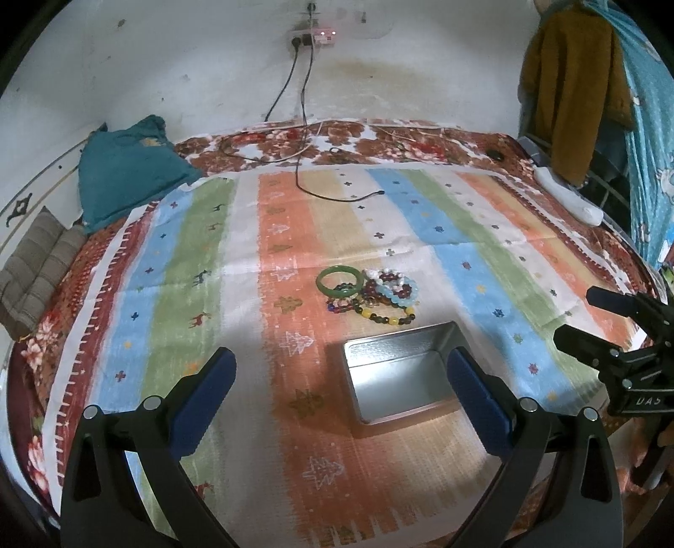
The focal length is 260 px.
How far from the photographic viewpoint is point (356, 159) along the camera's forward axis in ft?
2.603

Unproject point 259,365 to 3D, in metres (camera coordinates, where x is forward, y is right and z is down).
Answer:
(0.293, -0.101, 0.107)

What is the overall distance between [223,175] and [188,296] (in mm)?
460

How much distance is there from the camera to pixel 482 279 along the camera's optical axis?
1.419ft

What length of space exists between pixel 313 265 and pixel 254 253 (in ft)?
0.364

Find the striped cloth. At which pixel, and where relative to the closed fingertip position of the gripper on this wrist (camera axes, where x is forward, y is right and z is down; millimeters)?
[189,261], offset (287, -279, -65)

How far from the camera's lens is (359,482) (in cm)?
20.2

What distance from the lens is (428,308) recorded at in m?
0.382

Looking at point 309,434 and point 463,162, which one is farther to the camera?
point 463,162

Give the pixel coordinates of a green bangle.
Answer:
[339, 280]

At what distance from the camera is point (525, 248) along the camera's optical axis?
1.708ft

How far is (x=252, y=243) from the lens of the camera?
18.22 inches

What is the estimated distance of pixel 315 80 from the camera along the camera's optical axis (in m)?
0.801

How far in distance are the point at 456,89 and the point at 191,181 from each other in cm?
117.8

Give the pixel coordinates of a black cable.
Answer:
(346, 200)

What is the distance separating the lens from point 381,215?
55.6 centimetres

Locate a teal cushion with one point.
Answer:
(126, 173)

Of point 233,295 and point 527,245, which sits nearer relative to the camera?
point 233,295

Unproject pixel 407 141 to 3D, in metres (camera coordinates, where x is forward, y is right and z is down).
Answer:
(0.903, 0.261, -0.540)

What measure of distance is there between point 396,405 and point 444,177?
0.742m

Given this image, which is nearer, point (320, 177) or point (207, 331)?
point (207, 331)

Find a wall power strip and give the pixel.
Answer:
(317,34)

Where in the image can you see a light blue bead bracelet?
[400,290]
